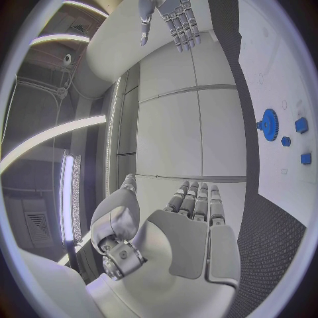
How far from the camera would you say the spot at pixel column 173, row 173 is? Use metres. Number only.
1.031
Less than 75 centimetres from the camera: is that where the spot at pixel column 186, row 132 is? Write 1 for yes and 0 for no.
0
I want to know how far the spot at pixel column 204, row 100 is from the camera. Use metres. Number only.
0.903
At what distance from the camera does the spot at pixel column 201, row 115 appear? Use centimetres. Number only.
92.3
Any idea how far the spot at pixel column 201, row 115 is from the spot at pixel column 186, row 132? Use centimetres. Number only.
24.7
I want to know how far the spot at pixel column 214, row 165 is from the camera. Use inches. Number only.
34.6
